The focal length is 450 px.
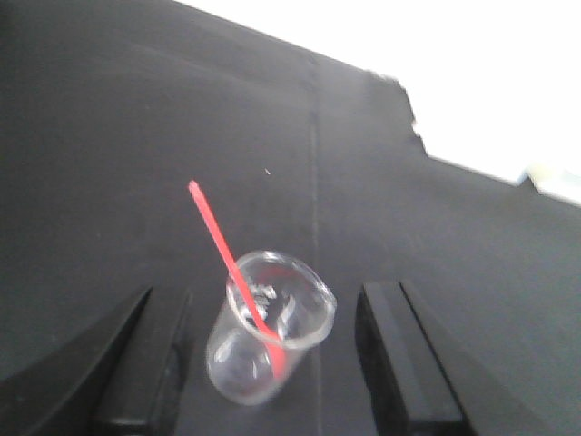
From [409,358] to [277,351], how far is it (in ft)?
0.473

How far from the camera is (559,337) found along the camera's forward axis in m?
0.401

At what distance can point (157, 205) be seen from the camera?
1.175 feet

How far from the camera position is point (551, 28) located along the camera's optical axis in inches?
26.33

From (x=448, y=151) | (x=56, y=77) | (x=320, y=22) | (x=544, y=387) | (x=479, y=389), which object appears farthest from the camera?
(x=320, y=22)

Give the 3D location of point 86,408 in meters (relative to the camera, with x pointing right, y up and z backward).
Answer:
(-0.031, -0.034, -0.073)

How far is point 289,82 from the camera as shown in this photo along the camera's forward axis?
60.2 centimetres

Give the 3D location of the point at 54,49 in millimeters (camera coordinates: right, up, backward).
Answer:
(-237, 155, -473)

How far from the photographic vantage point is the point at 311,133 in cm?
52.3

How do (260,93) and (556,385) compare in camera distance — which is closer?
(556,385)

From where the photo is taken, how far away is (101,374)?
7.9 cm

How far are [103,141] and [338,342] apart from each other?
10.20 inches

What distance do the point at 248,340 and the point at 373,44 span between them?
0.593 metres

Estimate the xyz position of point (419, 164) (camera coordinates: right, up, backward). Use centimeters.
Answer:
(17.1, 4.0, -54.9)

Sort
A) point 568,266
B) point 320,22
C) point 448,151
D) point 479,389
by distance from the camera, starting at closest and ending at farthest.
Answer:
1. point 479,389
2. point 568,266
3. point 448,151
4. point 320,22

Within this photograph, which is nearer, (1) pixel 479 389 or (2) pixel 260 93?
(1) pixel 479 389

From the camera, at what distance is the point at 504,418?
0.071 meters

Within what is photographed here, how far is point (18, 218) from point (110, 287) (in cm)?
8.3

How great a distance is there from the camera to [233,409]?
0.258m

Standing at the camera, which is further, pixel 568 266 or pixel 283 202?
pixel 568 266

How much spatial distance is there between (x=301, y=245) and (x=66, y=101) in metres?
0.254

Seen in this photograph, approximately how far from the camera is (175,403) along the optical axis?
94 mm
